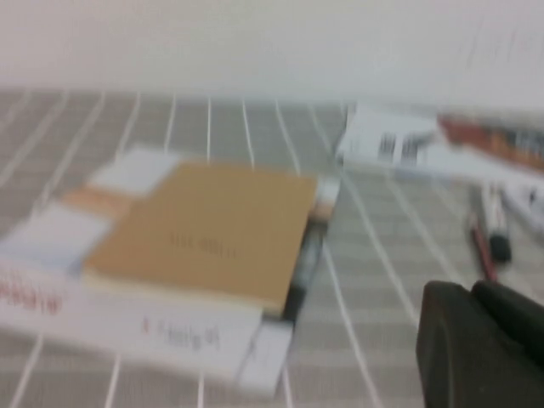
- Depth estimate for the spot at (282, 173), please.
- About 503 mm
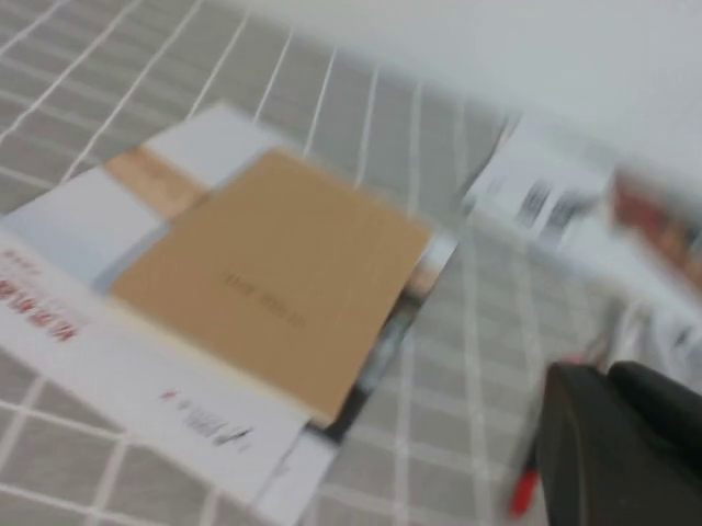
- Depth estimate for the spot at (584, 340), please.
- About 491 mm
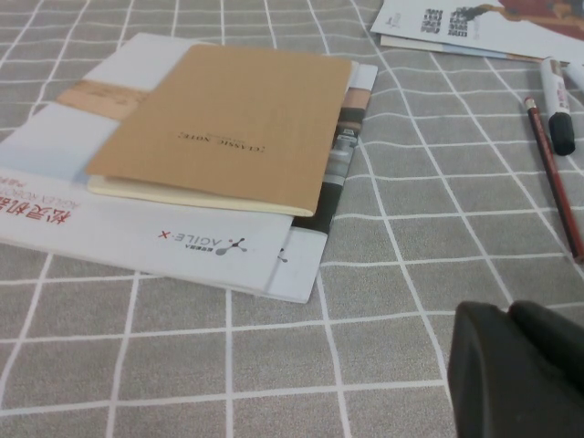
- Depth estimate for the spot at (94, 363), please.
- About 252 mm
